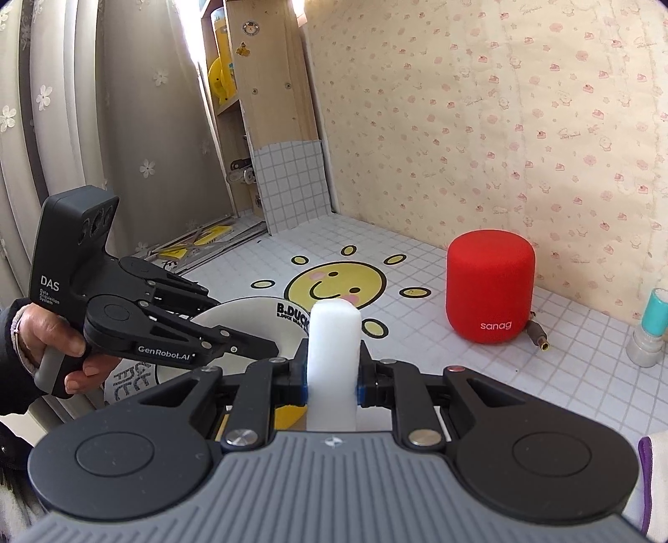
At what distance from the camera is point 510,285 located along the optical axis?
0.21 meters

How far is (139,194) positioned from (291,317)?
54.4 centimetres

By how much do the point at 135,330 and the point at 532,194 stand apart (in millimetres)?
353

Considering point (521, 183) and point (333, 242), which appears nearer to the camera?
point (521, 183)

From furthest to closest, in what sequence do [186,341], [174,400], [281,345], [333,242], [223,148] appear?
[223,148], [333,242], [281,345], [186,341], [174,400]

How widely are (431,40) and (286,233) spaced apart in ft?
1.29

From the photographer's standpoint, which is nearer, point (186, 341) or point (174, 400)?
point (174, 400)

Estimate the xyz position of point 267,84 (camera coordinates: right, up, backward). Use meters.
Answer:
(-0.116, 0.324, -0.458)

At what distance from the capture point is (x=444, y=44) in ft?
0.84

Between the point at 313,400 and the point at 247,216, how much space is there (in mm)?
650

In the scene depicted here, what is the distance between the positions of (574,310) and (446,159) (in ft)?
0.74

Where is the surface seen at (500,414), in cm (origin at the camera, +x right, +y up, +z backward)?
(3.8, -3.2, -5.8)

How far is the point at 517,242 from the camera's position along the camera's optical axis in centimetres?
22.5

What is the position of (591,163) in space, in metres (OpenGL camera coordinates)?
(0.226, 0.096, -0.192)

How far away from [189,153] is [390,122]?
17.75 inches

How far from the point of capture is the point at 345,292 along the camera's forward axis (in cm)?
35.3

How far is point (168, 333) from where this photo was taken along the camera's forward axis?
176 millimetres

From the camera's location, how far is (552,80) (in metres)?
0.19

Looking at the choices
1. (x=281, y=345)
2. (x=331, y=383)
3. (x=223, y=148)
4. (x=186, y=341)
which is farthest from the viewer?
(x=223, y=148)

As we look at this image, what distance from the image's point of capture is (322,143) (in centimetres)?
54.8

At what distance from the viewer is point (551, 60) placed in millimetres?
175

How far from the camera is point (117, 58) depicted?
39.8cm

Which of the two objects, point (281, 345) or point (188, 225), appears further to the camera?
point (188, 225)
